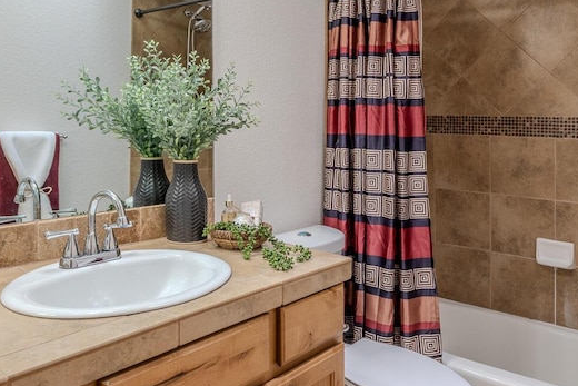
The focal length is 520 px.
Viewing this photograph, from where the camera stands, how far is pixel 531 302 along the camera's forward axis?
276cm

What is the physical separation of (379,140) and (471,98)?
1.06 metres

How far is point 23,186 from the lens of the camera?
4.48 feet

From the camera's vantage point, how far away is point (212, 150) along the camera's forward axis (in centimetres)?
183

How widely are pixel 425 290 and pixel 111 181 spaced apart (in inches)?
50.4

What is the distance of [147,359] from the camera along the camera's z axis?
0.94m

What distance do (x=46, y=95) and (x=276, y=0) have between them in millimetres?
1031

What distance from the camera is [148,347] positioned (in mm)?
929

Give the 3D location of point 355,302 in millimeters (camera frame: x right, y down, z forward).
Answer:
(284, 469, 2236)

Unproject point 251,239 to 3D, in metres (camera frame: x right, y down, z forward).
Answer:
(-0.11, 0.14, 1.50)

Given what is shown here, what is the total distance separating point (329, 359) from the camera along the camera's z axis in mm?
1397

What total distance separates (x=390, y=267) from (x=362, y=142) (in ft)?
1.72

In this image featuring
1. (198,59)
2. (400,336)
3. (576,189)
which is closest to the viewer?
(198,59)

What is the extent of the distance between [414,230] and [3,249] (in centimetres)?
146

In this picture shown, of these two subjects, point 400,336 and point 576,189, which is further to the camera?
point 576,189

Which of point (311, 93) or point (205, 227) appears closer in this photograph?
point (205, 227)

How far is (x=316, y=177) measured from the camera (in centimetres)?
235

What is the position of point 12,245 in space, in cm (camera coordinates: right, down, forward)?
(-71, 13, 131)

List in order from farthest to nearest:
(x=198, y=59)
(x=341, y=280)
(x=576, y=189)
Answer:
(x=576, y=189), (x=198, y=59), (x=341, y=280)

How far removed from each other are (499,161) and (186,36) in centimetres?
188

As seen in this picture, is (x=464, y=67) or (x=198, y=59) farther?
(x=464, y=67)

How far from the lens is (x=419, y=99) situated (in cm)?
210

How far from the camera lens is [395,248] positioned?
7.01ft
